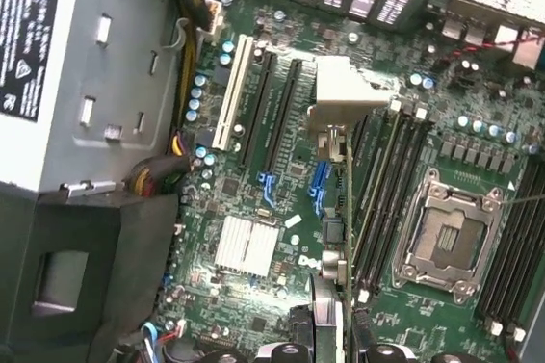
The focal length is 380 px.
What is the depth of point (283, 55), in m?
0.29
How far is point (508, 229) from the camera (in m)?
0.31
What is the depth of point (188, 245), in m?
0.31
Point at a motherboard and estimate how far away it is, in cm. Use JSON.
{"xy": [480, 129], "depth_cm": 29.9}
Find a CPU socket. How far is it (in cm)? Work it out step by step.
Pixel: (448, 235)
Edge pixels: (432, 286), (461, 190)
Size in the image = sqrt((461 - 432)**2 + (286 - 190)**2) = 100 px
Real size ~ 8.3 cm
Distance from the camera = focal length * real size / size in the image = 380 * 8.3 / 100 = 31.5 cm
